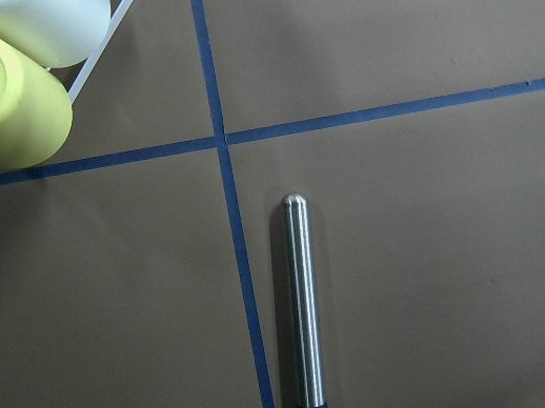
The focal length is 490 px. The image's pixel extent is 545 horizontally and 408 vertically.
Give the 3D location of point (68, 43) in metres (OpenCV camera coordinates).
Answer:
(-0.129, -0.102, 0.310)

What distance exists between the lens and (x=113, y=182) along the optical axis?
0.415m

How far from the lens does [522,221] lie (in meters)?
0.412

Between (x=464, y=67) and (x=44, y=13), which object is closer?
(x=44, y=13)

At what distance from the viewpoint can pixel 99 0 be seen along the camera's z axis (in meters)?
0.319

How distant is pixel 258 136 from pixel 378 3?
0.151 meters

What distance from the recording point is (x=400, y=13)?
40.7 cm

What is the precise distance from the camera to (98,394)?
422mm

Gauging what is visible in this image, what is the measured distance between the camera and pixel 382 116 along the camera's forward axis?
41.1cm

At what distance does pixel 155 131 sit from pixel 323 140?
0.142 m

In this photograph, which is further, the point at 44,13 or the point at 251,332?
the point at 251,332

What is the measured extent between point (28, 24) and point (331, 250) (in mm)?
273

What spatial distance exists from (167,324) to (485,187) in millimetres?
293

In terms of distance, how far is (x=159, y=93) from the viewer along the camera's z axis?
1.352 feet

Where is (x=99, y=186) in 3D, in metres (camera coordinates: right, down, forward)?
(-0.146, -0.015, 0.416)

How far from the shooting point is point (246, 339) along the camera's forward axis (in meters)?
0.419

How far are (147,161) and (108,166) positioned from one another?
3.3 centimetres

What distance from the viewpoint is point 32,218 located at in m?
0.417

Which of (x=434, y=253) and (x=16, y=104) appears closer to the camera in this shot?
(x=16, y=104)

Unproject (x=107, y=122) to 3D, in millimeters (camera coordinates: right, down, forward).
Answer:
(-139, -69, 414)

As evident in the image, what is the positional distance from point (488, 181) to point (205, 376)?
292mm
